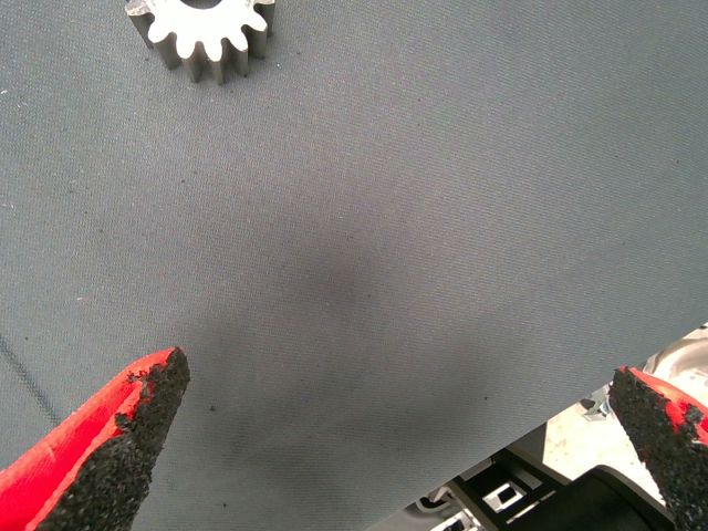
How far does the point at x=545, y=496 lie from the point of view of this shot?
Approx. 527 millimetres
For this image, determine the depth of the point at x=632, y=117.
Approx. 185 millimetres
So how far away from us is the point at x=480, y=123 in this picture?
Approx. 167 millimetres
